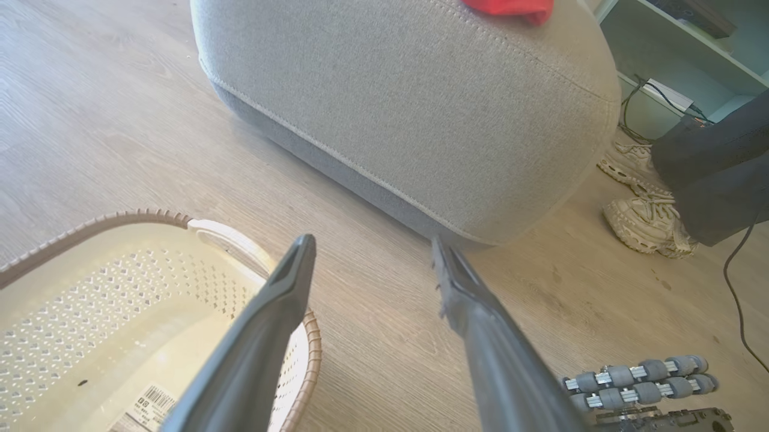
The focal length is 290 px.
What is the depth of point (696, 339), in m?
0.603
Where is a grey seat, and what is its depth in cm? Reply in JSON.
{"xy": [420, 107], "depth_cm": 32.8}
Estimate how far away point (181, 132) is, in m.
0.493
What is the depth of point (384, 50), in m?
0.311
